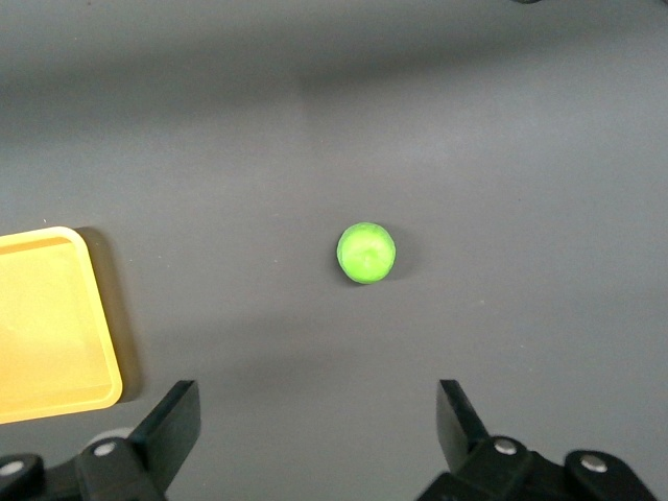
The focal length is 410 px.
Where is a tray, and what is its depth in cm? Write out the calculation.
Position in the image: (63, 334)
Opposite edges: (35, 231), (63, 414)
Size in the image = √((63 − 35)² + (414 − 231)²) = 185 px
True size ≈ 26.8 cm
Depth = focal length × true size / size in the image = 410 × 26.8 / 185 = 59.4 cm
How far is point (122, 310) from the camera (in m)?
0.586
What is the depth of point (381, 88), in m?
0.530
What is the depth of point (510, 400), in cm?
57.8
